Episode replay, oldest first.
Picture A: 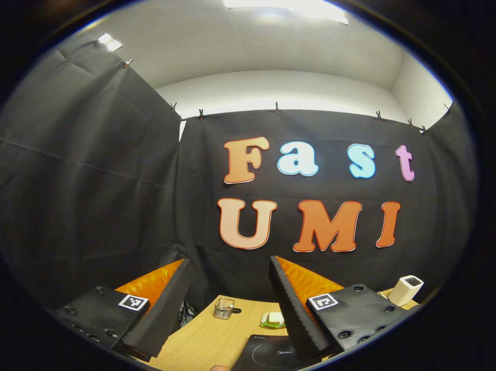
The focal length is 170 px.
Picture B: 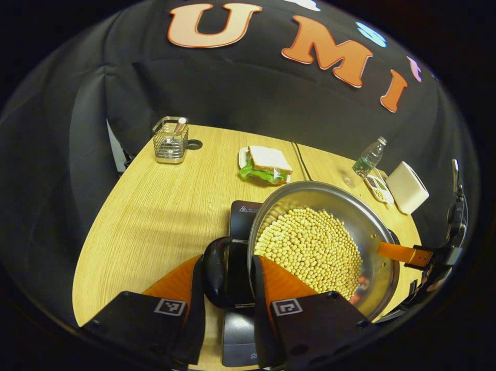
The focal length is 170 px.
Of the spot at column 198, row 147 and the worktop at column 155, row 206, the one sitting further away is the spot at column 198, row 147.
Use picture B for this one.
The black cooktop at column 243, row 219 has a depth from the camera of 26 cm.
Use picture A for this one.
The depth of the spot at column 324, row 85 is 146 cm.
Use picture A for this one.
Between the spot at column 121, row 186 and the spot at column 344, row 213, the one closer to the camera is the spot at column 121, row 186.
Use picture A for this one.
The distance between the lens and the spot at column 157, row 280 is 9 cm.
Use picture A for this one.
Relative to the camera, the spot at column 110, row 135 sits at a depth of 47 cm.
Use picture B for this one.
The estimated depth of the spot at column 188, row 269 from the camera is 10 cm.
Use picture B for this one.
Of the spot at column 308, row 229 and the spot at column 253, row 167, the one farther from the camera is the spot at column 253, row 167.
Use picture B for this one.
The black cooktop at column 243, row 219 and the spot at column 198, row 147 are 31 cm apart.
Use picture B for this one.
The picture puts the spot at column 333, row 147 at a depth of 71 cm.
